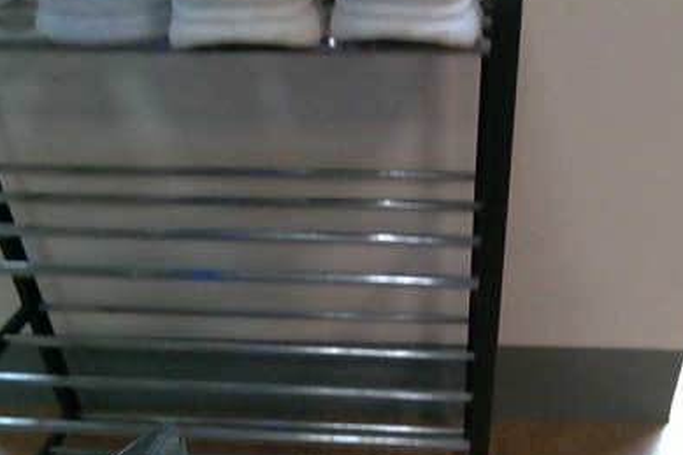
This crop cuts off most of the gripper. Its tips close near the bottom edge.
- What is the projected distance from the fingertips to the shoe rack at pixel (488,213) along the approach direction? Roughly is fine. Reply in plain English.
- It's 14 in.
- left or right to line up w/ the shoe rack at pixel (488,213)? Reply in plain English.
- From what I can see, right.
